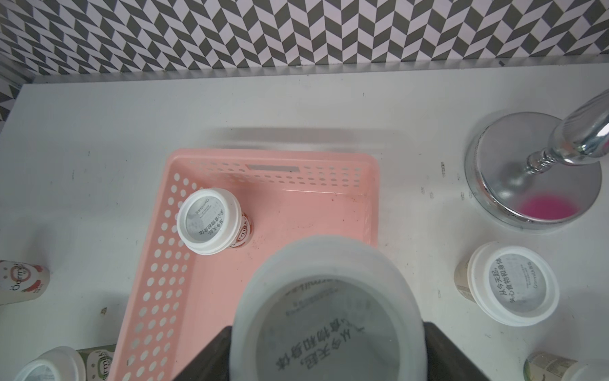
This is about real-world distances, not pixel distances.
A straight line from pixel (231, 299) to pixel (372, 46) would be 15.8 inches long.
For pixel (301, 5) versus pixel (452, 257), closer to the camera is pixel (452, 257).
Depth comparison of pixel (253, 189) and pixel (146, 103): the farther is pixel (146, 103).
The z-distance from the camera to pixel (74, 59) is 17.8 inches.
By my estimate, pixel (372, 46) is 14.0 inches from the camera.
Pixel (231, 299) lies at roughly 11.8 inches from the camera.
